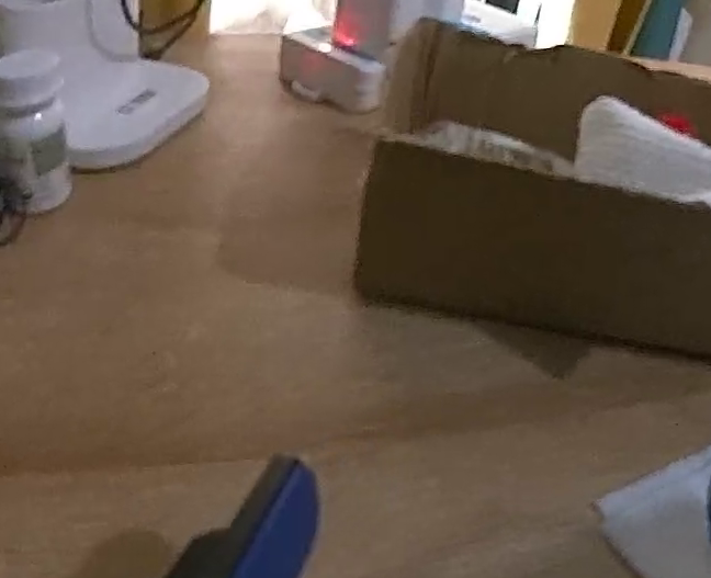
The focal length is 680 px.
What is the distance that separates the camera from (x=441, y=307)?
0.24 m

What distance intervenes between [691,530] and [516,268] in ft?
0.33

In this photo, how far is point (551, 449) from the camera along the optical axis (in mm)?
196

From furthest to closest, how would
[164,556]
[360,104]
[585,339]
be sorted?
1. [360,104]
2. [585,339]
3. [164,556]

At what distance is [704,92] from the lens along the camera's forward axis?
0.28m

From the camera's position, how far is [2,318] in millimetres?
216

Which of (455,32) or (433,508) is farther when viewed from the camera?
(455,32)

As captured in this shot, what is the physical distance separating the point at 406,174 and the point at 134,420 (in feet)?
0.36

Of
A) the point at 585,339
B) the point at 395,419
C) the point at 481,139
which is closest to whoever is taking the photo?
the point at 395,419

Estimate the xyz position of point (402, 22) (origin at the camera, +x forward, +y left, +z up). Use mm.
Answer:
(341, -20, 142)

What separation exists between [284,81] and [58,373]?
242mm

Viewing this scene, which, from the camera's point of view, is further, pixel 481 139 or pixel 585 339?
pixel 481 139

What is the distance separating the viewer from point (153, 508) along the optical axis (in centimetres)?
16.9

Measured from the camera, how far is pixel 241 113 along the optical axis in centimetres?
34.9

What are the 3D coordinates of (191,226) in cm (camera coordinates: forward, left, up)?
(26.7, 6.7, 2.5)

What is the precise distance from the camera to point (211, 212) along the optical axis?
10.85 inches

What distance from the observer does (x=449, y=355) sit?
0.739 ft

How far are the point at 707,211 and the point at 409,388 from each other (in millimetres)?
108

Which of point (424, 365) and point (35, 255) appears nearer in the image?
point (424, 365)

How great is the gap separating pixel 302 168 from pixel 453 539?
19.3cm

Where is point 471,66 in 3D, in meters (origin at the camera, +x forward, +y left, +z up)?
(0.294, -0.050, 0.102)

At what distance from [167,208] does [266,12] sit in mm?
2001

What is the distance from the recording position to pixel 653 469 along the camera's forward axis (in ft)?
0.63
